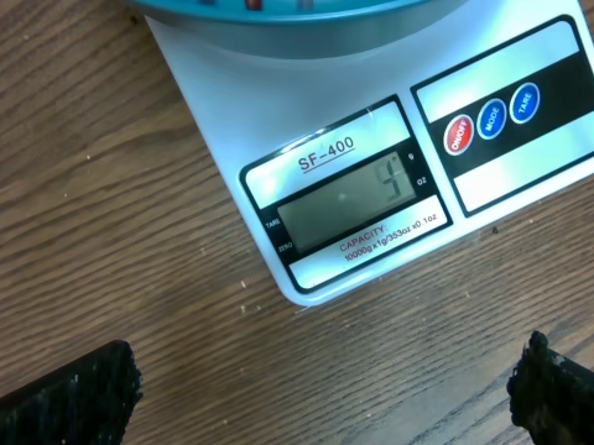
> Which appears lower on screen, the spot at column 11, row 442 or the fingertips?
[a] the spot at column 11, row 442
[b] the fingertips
a
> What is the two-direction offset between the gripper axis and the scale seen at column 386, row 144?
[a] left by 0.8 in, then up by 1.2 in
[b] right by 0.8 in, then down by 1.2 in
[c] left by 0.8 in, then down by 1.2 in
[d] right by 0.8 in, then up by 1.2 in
d
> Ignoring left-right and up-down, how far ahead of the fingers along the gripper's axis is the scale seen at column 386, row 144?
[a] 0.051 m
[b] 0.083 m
b
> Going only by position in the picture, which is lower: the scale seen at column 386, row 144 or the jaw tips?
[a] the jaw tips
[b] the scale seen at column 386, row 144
a
